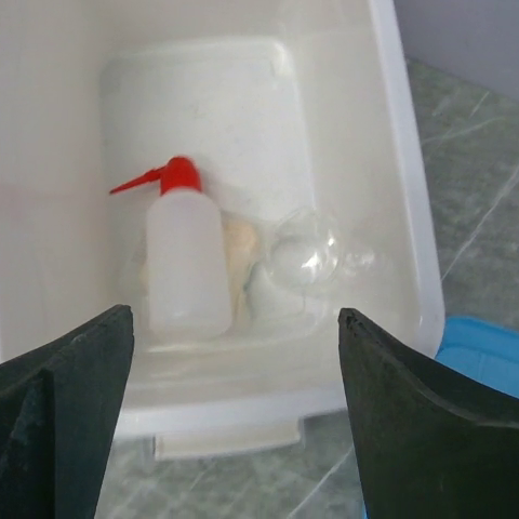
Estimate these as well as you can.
x, y, z in inches of the squeeze bottle relative to the camera (x right, y down, z forward)?
[-1.6, 1.5, 12.6]
